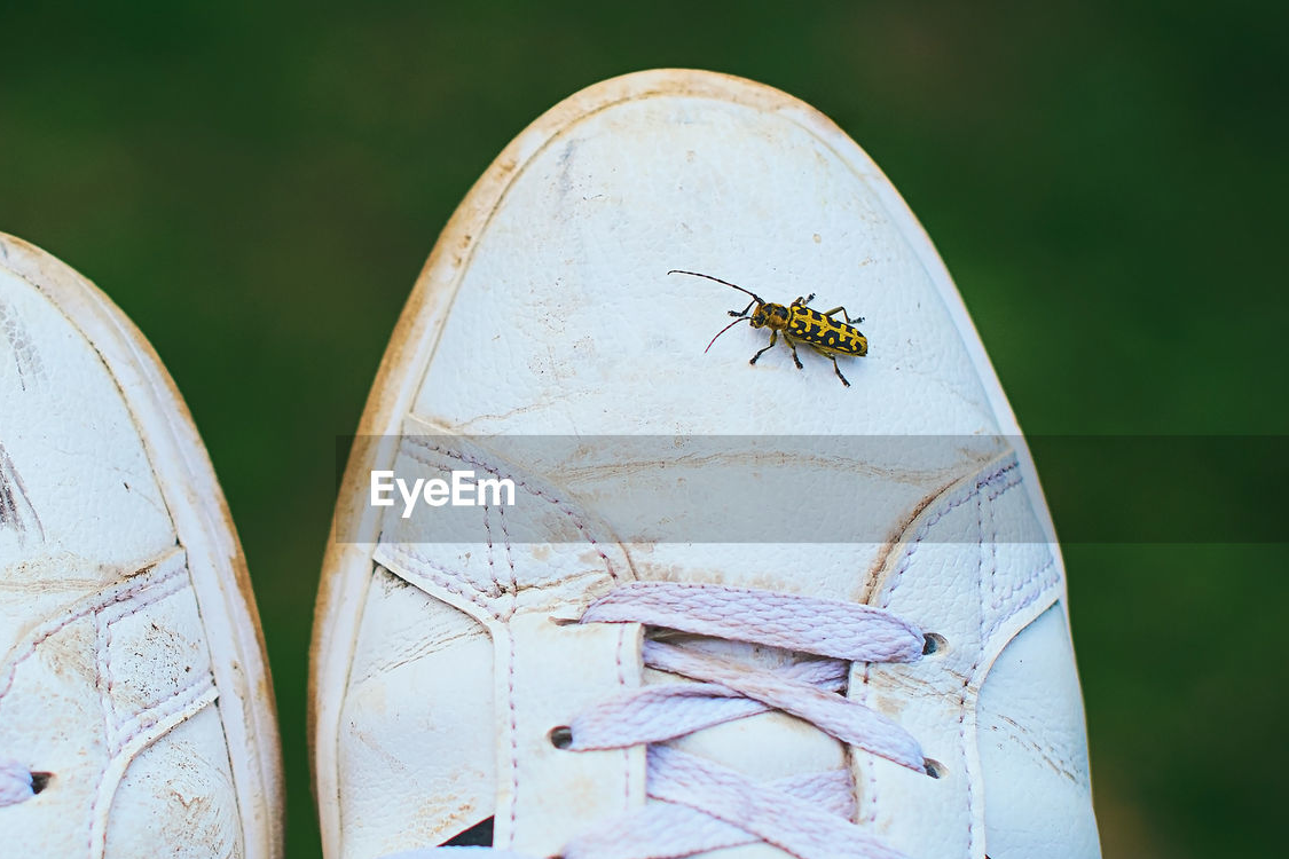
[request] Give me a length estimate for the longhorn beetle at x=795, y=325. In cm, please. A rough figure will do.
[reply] Estimated 3 cm.
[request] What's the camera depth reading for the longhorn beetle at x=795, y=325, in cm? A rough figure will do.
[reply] Approximately 25 cm.
